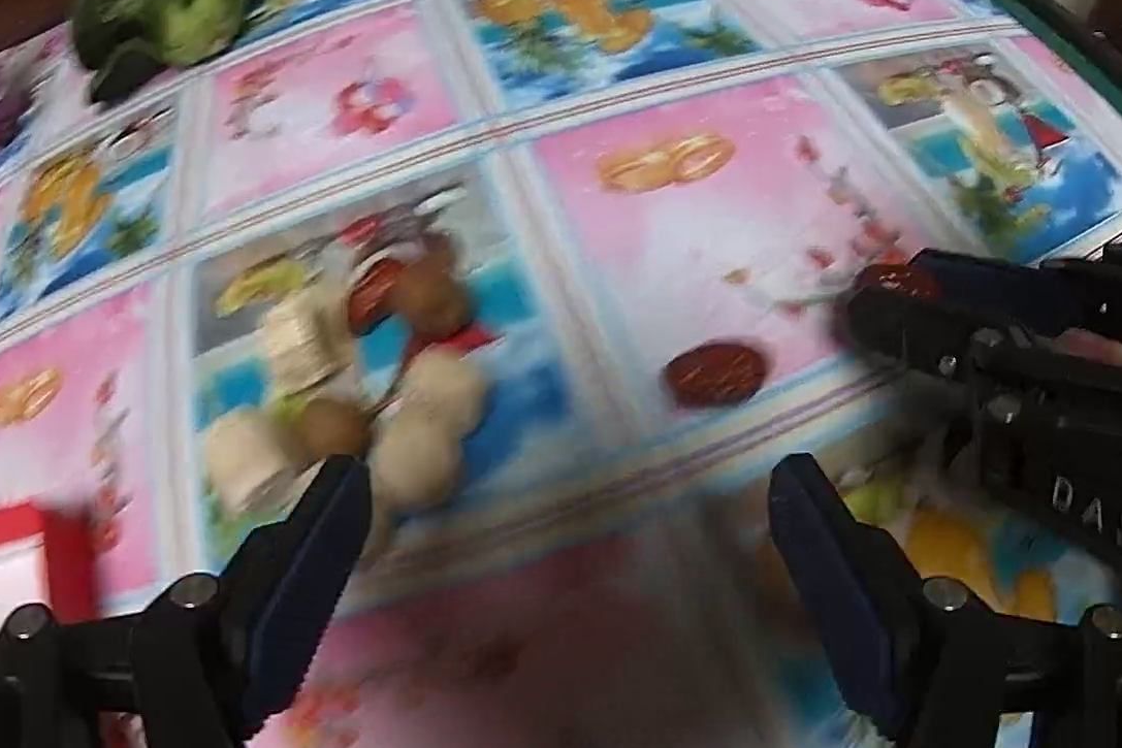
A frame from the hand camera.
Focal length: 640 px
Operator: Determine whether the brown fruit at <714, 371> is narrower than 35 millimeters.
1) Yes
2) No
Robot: 1)
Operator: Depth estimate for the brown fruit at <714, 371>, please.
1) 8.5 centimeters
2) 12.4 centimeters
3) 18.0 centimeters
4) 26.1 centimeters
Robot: 3)
